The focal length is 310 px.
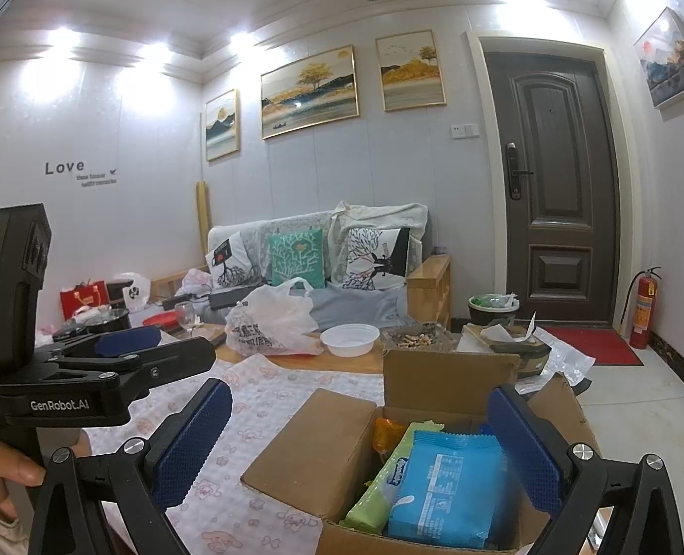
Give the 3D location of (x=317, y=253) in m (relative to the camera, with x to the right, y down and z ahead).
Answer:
(-0.155, -0.155, 1.928)

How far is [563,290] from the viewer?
1.723 meters

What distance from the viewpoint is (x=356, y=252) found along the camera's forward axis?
5.988ft

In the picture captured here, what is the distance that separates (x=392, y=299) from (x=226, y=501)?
127.8 cm

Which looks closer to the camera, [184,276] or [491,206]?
[491,206]

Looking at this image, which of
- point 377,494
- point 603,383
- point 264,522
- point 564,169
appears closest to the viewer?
point 377,494

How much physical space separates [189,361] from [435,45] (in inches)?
87.29

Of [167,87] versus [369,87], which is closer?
[369,87]

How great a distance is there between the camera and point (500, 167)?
1570 mm

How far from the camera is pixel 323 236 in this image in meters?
1.952

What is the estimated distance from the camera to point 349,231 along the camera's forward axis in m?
1.877

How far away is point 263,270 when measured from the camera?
7.128 feet

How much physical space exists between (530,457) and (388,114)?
2.051 m

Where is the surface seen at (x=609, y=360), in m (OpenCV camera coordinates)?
(1.558, 0.455, 1.213)

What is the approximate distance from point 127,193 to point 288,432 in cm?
233.5

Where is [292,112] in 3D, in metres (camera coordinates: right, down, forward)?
(-0.377, -1.235, 2.021)

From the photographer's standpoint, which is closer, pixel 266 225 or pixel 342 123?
pixel 342 123

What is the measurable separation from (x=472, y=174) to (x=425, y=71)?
2.485 feet

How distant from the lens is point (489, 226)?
66.00 inches

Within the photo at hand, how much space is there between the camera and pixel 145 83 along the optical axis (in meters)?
1.743

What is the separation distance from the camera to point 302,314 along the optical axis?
0.733m

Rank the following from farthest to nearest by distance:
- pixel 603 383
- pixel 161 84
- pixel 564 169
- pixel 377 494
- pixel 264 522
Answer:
pixel 161 84
pixel 564 169
pixel 603 383
pixel 264 522
pixel 377 494

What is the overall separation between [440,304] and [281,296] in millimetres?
910
